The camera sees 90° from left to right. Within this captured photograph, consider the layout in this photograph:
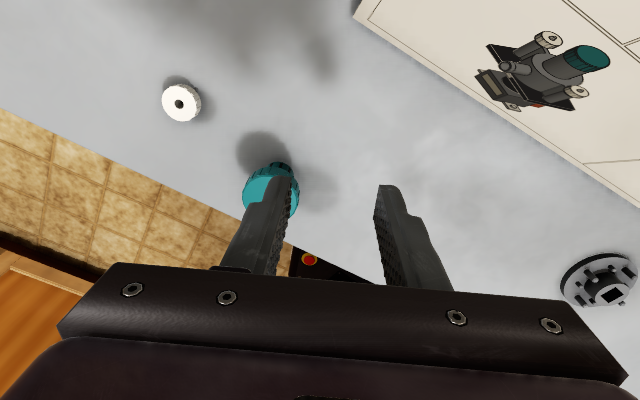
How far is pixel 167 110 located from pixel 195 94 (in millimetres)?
25

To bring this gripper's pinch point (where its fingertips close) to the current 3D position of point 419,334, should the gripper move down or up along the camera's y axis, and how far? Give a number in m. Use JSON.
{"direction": "down", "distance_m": 0.029}

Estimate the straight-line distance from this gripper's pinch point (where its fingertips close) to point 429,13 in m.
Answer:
0.118

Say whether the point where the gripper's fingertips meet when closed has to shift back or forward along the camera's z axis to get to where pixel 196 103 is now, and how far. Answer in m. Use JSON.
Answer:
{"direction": "forward", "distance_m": 0.074}

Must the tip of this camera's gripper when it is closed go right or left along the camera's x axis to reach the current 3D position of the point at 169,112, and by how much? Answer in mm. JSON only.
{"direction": "left", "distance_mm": 121}

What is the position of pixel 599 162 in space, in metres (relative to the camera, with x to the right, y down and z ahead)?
(0.209, -0.028, 0.238)

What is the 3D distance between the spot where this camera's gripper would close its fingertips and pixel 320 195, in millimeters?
123

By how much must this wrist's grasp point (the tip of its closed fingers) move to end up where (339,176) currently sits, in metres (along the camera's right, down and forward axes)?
(0.010, -0.019, 0.113)

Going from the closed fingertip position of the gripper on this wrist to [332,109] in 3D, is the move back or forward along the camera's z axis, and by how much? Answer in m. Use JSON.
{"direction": "forward", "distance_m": 0.085}

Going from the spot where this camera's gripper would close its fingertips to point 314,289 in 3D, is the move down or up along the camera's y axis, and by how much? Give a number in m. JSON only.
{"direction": "down", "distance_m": 0.022}

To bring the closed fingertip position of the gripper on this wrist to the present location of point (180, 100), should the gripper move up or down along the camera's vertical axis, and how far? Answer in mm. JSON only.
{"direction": "up", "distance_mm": 76}

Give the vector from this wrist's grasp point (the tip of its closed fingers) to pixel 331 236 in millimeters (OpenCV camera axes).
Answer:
(4, 37, 144)

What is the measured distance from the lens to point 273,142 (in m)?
0.264

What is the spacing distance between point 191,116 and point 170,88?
0.077 feet

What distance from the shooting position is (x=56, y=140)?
1.086 m

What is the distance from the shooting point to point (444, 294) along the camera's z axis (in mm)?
76

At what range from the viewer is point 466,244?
30.6 cm

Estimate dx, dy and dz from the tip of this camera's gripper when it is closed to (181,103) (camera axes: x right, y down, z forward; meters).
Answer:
(-0.115, -0.074, 0.084)

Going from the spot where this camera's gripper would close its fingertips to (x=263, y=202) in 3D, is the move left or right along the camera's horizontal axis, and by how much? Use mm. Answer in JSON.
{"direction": "left", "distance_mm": 30}

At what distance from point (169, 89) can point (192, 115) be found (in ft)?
0.076
